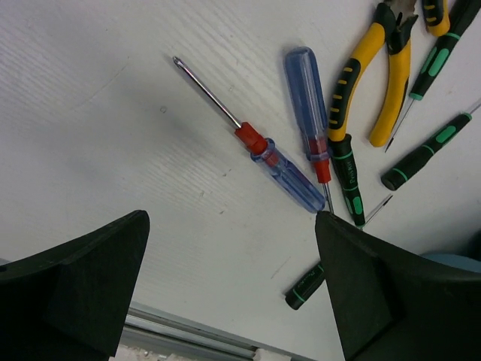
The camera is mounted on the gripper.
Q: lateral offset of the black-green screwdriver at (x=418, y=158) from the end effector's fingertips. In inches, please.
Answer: Taken left-right from the claw, the black-green screwdriver at (x=418, y=158) is located 6.4 inches to the right.
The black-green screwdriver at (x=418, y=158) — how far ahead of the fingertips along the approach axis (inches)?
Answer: For the fingertips to be even with the black-green screwdriver at (x=418, y=158), the arm must advance 4.0 inches.
